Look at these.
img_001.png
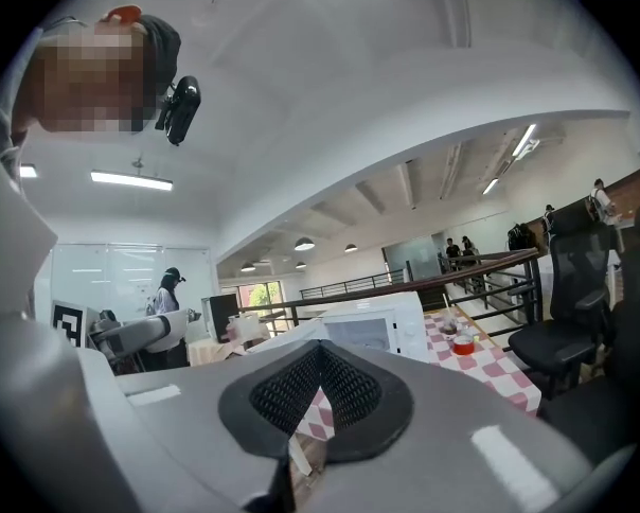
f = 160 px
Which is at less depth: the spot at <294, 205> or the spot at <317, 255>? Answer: The spot at <294, 205>.
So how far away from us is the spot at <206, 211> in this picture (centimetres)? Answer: 326 cm.
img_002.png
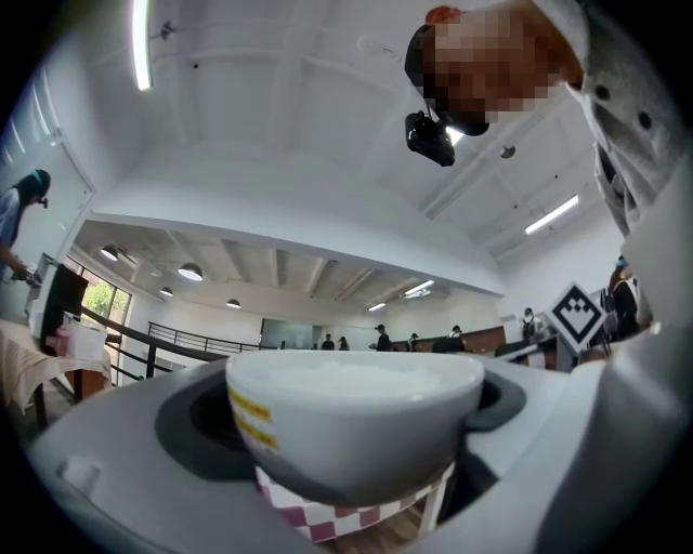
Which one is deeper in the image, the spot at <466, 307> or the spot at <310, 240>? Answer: The spot at <466, 307>.
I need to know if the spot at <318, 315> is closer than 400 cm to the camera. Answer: No.
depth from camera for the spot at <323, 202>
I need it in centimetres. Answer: 202 cm.
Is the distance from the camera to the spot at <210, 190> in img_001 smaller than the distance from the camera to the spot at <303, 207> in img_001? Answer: No.
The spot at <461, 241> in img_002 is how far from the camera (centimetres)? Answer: 312 cm.
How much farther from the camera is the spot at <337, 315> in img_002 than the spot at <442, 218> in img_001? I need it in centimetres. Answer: 181 cm.
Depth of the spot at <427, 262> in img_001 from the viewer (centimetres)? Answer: 573 cm.
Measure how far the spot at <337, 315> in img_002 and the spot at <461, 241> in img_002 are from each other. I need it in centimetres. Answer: 533 cm.
